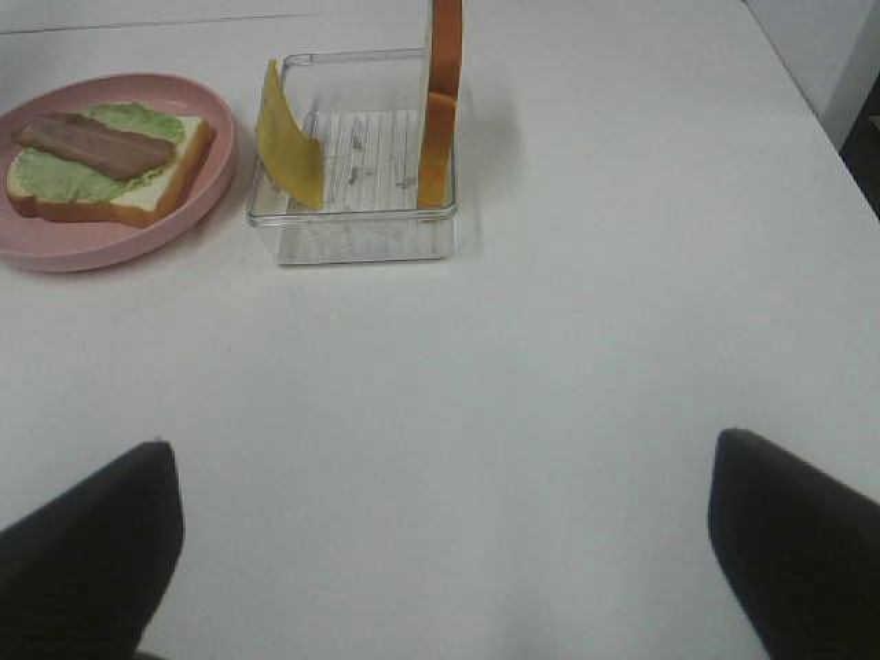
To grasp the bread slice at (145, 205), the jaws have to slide left.
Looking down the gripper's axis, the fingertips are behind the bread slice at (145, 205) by 37.3cm.
